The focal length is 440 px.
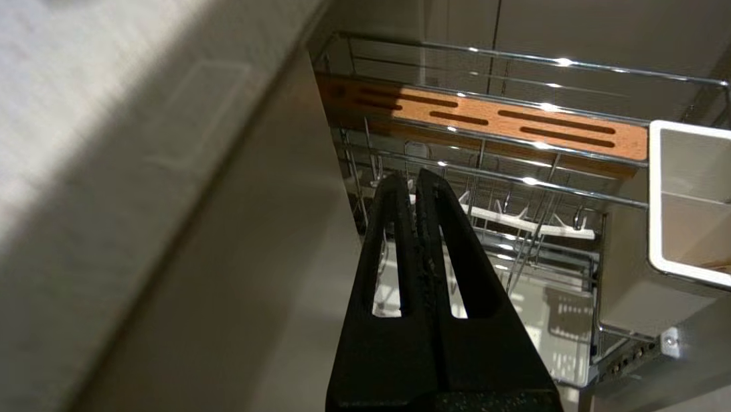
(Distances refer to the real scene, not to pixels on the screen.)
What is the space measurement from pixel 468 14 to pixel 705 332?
463 mm

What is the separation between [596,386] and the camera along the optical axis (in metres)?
0.678

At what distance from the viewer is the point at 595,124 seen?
16.72 inches

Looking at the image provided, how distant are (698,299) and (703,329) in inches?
4.20

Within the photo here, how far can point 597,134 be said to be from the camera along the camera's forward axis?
41.7 centimetres

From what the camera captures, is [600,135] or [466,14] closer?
[600,135]

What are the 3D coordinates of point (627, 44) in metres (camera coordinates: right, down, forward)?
(0.335, -0.206, 0.546)

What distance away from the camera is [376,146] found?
0.507 m

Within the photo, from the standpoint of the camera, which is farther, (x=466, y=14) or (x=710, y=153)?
(x=466, y=14)

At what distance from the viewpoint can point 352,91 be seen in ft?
1.610

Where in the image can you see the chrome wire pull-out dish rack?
(521, 176)

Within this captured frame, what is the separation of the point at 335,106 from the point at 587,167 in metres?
0.268

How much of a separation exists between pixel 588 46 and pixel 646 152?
0.232m

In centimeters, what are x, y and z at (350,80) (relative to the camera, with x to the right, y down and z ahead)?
(-1.7, -14.3, 50.1)

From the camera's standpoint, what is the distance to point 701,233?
1.268ft

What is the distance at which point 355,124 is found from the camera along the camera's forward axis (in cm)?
49.1

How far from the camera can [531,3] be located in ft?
1.778
